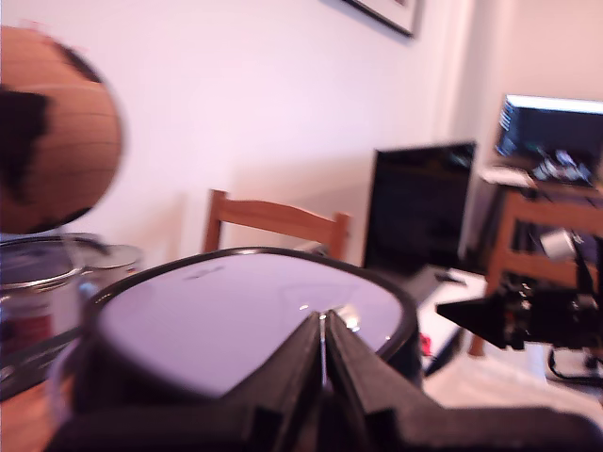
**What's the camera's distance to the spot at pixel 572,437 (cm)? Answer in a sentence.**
The z-distance from the camera to the spot at pixel 572,437 is 5.1cm.

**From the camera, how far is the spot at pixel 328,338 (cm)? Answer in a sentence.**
From the lens, the spot at pixel 328,338 is about 11.3cm away.

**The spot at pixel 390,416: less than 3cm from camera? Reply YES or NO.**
NO

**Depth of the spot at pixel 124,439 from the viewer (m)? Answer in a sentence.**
The camera sees the spot at pixel 124,439 at a depth of 0.054m.

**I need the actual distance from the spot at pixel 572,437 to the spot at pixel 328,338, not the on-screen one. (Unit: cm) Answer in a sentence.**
The distance of the spot at pixel 572,437 from the spot at pixel 328,338 is about 6.7cm.

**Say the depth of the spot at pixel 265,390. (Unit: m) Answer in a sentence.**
Relative to the camera, the spot at pixel 265,390 sits at a depth of 0.085m.

